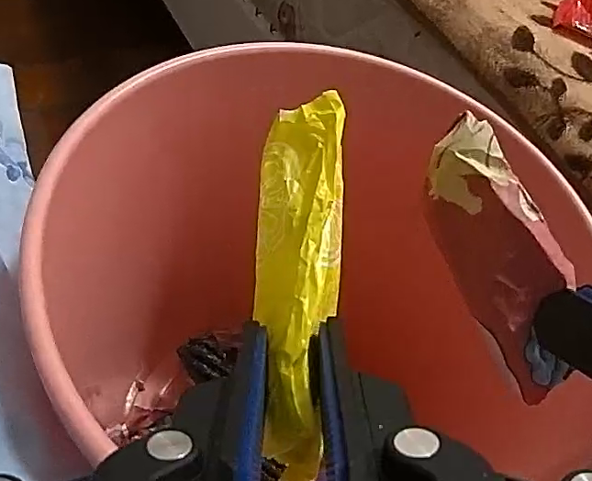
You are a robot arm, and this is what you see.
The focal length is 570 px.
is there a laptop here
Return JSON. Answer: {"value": false}
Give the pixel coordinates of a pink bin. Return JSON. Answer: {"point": [138, 180]}
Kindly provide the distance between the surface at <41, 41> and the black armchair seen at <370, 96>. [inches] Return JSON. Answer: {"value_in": null}
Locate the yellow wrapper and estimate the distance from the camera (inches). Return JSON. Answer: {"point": [300, 217], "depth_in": 5.0}
